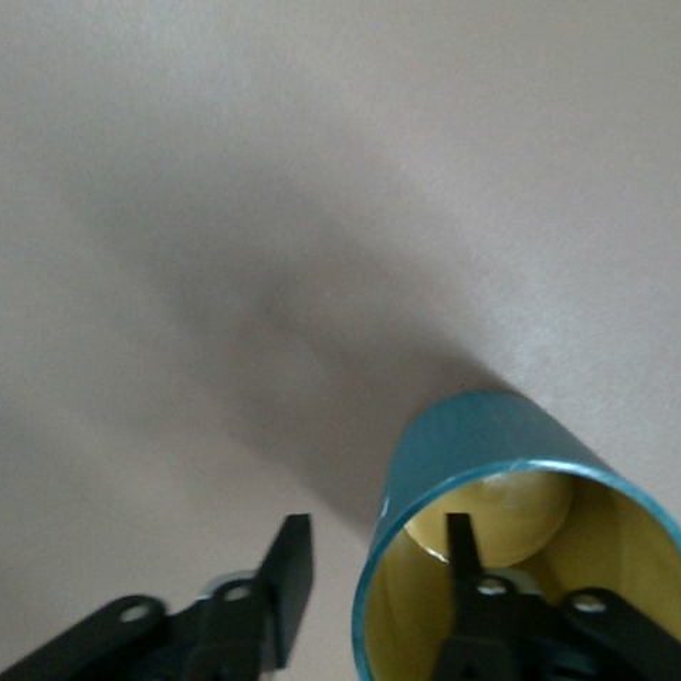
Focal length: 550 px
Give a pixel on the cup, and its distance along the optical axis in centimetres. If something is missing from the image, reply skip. (x=502, y=433), 14.7 centimetres
